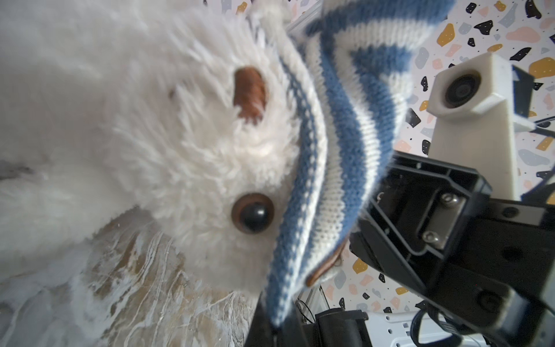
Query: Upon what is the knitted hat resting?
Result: The knitted hat is on the head of a fluffy plush toy.
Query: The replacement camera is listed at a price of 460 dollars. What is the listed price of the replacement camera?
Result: 460 dollars.
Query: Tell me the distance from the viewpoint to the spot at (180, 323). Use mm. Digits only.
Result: 223
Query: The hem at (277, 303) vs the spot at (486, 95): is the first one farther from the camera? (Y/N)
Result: N
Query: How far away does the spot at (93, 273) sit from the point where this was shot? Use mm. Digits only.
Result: 176
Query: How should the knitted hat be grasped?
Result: Gently, without snagging the yarn.
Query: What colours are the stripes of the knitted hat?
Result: The stripes are blue and white.
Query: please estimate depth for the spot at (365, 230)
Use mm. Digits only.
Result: 102
